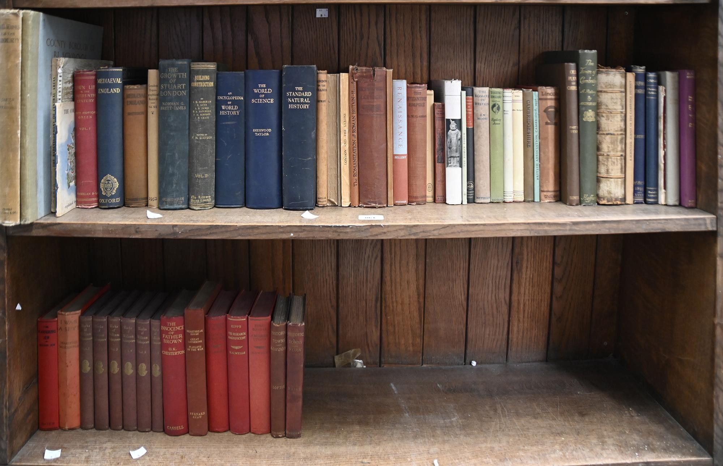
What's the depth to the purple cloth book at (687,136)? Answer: 1311mm
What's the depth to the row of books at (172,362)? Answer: 1319mm
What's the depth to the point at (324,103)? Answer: 1292mm
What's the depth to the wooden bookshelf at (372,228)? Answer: 1225mm
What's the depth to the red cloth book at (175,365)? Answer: 1321mm
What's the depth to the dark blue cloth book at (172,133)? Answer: 1277mm
